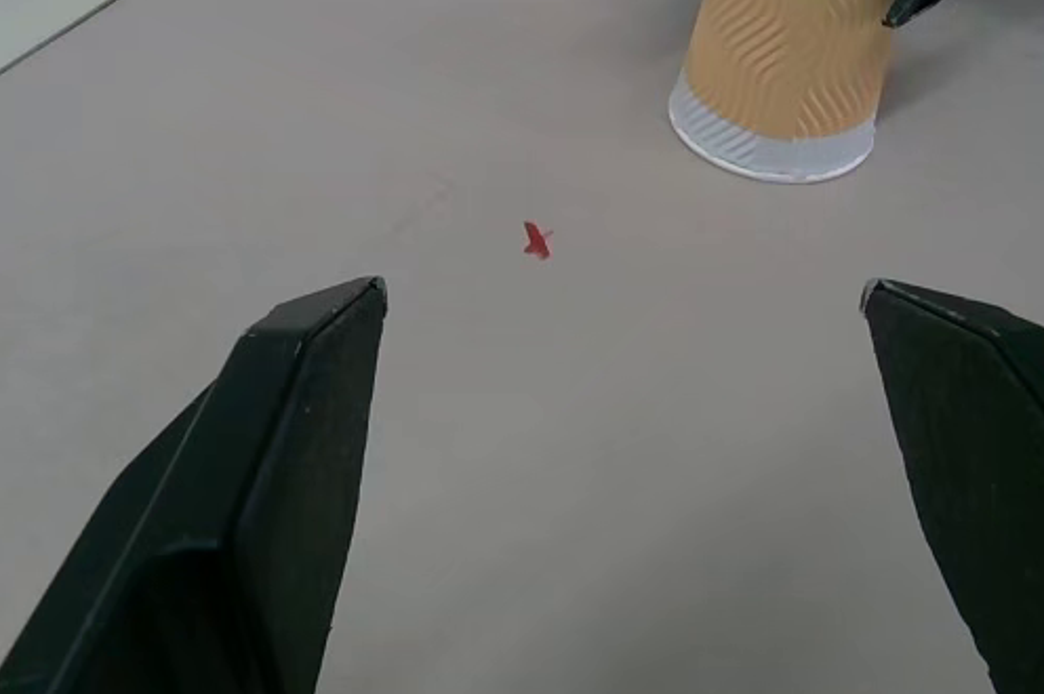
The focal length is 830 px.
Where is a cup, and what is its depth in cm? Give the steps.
Position in the image: (775, 95)
Opposite edges: (704, 1), (890, 38)
Apparent span = sqrt((890 - 704)**2 + (38 - 1)**2) = 190 px
True span ~ 6.2 cm
Distance = focal length * true span / apparent span = 830 * 6.2 / 190 = 27.1 cm
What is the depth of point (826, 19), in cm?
25.9
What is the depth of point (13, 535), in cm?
19.7
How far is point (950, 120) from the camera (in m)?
0.309
